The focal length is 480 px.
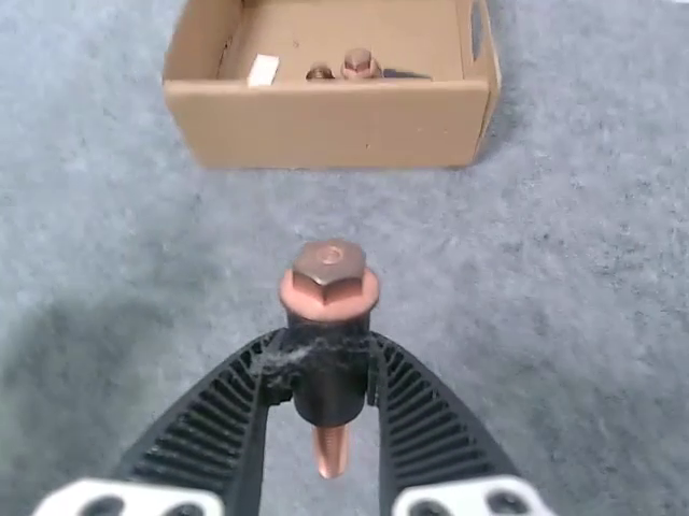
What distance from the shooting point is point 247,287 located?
28.8cm

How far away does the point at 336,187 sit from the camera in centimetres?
32.0

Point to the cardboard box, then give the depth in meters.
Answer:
[322, 124], 0.290 meters

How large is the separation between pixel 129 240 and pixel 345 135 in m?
0.151

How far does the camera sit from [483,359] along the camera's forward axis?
260mm

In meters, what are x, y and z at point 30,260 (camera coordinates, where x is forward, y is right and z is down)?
(0.307, -0.204, 0.002)

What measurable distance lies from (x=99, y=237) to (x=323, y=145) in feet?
0.507

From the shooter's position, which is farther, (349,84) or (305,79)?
(305,79)

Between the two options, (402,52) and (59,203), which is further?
(402,52)

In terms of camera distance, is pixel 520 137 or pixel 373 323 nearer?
pixel 373 323

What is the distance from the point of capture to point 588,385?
25.0cm

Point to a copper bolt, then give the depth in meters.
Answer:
(328,282), 0.109 meters

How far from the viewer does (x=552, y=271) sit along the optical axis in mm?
282

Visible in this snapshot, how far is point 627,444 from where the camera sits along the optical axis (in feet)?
0.775

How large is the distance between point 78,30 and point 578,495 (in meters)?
0.496

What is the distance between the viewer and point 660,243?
11.25 inches

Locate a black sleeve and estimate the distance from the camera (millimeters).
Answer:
(322, 391), 119 millimeters

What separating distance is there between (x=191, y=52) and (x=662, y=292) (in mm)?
325

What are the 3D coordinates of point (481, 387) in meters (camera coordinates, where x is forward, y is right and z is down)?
(0.253, 0.066, 0.068)

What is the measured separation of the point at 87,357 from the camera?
10.80 inches
